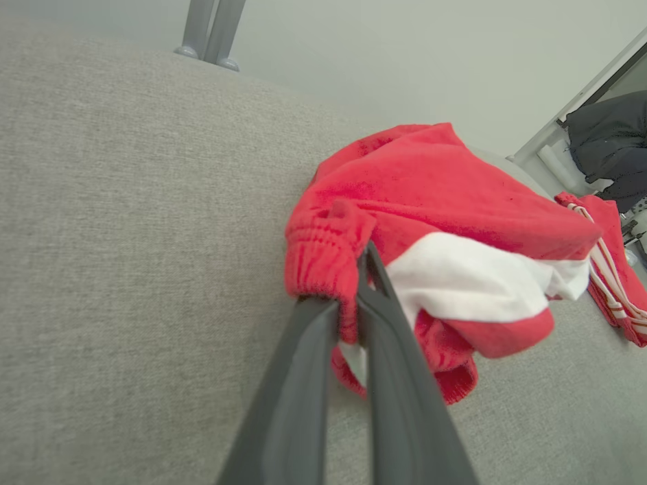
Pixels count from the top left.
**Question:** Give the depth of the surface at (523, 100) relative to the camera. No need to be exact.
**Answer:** 89 cm.

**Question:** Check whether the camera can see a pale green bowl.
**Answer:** No.

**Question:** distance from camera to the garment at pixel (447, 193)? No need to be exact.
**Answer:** 14 cm.

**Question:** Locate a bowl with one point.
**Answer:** There isn't a bowl in this view.

